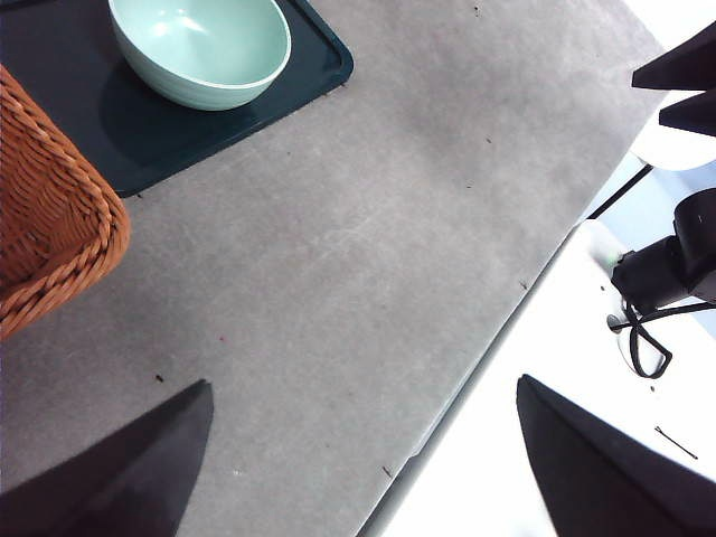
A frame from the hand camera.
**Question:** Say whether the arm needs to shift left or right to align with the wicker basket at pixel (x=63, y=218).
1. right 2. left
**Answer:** 2

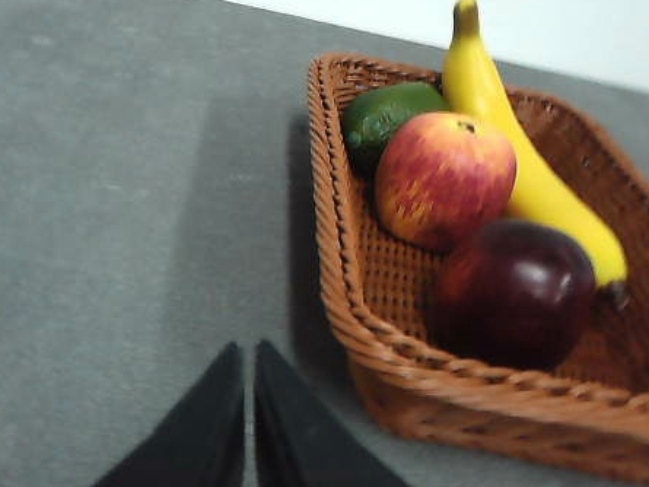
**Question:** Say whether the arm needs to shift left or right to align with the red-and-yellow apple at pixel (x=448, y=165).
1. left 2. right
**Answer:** 2

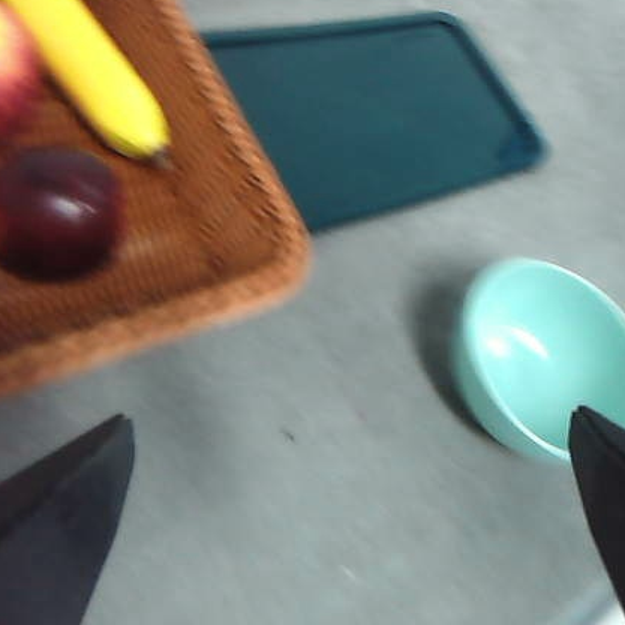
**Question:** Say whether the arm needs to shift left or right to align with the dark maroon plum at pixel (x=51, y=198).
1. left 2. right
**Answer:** 1

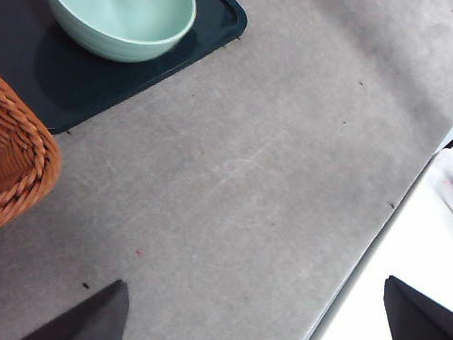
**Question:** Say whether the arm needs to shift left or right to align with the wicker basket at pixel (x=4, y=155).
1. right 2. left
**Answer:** 2

